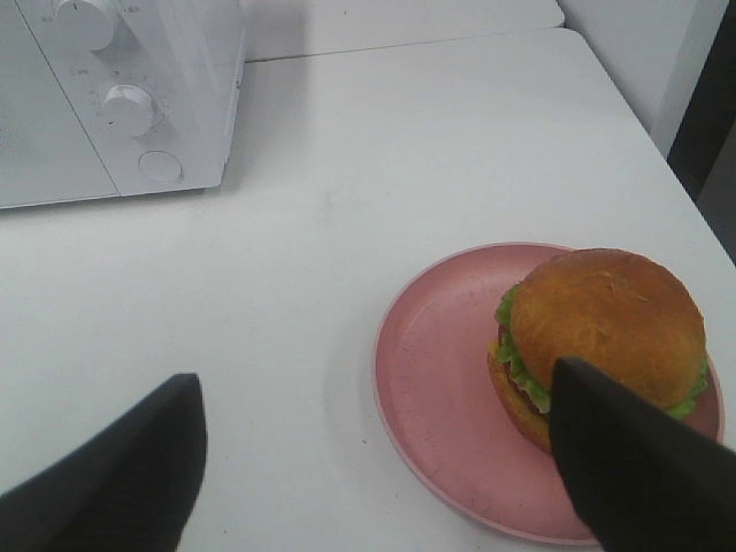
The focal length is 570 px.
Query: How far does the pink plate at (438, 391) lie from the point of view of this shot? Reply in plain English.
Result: The distance between the lens and the pink plate at (438, 391) is 378 mm.
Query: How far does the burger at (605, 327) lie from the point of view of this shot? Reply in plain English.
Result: The distance between the lens and the burger at (605, 327) is 264 mm.
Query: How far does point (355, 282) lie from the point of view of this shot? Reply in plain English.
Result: The distance between the lens and point (355, 282) is 459 mm.
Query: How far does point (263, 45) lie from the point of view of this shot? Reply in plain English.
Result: The distance between the lens and point (263, 45) is 733 mm.
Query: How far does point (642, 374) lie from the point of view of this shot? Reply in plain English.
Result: The distance between the lens and point (642, 374) is 256 mm.
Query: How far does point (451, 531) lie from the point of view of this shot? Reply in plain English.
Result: The distance between the lens and point (451, 531) is 330 mm.
